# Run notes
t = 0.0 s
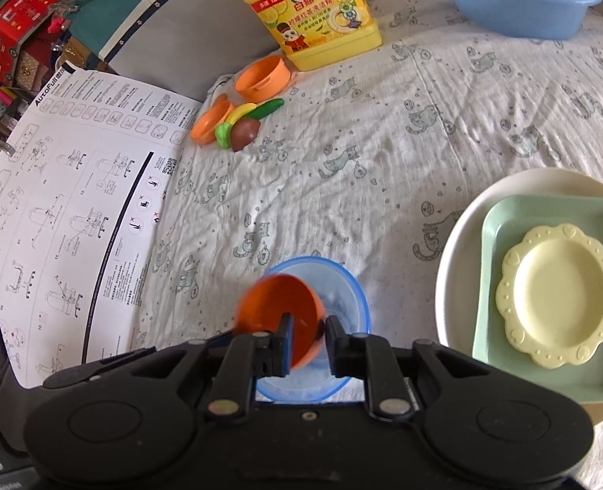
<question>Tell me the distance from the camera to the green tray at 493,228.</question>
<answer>17.5cm</answer>
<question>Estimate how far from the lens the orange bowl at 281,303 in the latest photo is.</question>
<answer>16.7cm</answer>
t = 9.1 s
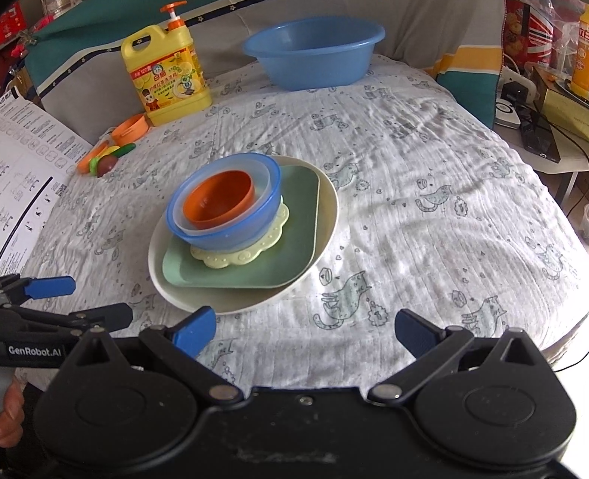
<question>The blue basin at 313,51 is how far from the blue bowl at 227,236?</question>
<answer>33.6cm</answer>
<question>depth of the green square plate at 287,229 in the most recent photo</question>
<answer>24.1cm</answer>
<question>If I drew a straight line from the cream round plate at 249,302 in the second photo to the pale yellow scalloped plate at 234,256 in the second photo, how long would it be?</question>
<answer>4.8cm</answer>
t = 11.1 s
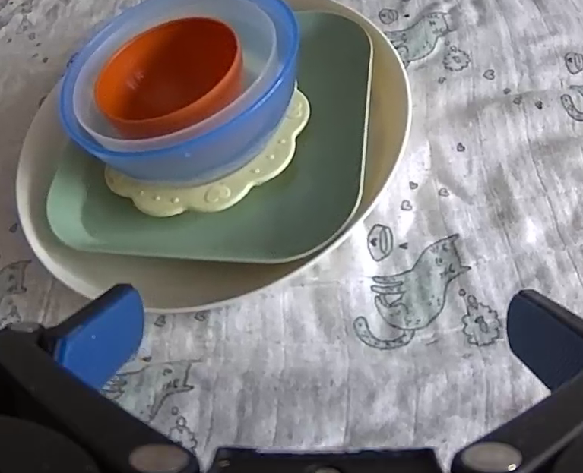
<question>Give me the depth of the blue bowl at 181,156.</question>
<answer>19.8cm</answer>
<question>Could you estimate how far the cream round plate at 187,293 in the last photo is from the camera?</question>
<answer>20.7cm</answer>
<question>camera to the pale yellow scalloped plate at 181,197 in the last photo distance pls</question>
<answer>23.0cm</answer>
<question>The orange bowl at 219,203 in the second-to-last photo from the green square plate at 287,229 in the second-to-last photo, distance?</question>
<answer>6.8cm</answer>
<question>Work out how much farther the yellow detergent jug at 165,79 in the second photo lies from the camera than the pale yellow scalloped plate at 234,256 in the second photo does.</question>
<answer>22.3cm</answer>
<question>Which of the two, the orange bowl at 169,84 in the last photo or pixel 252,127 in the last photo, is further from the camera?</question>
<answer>the orange bowl at 169,84 in the last photo</answer>
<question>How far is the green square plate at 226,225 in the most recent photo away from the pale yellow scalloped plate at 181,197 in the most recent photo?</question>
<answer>2.2cm</answer>
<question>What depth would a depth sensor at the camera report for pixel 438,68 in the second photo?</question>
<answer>48.6cm</answer>
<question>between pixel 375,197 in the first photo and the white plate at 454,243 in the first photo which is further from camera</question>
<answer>pixel 375,197 in the first photo</answer>
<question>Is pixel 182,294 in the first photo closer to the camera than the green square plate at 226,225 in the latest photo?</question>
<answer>no</answer>
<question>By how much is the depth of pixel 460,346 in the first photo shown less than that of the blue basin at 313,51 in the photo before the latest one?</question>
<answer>19.9cm</answer>
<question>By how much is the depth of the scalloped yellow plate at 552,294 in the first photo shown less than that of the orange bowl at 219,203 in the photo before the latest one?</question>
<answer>10.9cm</answer>
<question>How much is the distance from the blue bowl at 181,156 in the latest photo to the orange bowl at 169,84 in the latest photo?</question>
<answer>6.1cm</answer>
